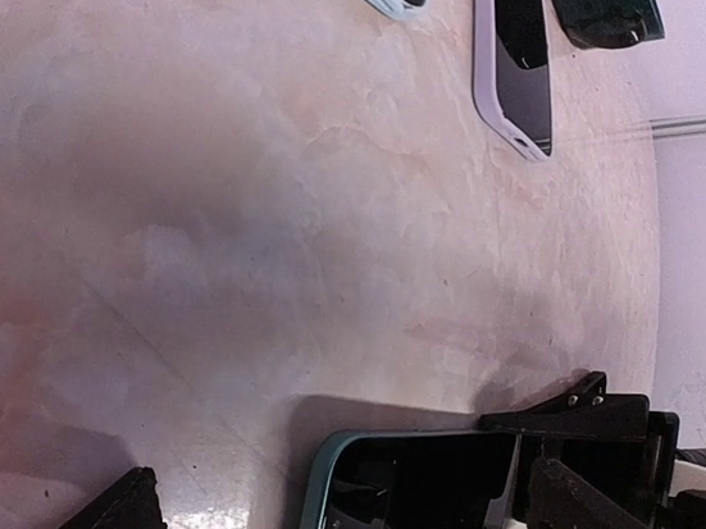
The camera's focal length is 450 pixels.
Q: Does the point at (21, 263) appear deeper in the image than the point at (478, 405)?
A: Nope
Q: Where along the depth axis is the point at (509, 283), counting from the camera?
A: Its depth is about 221 mm.
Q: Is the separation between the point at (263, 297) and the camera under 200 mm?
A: Yep
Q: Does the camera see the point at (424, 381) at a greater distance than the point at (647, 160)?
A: Nope
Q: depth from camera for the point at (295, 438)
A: Depth: 127 mm.
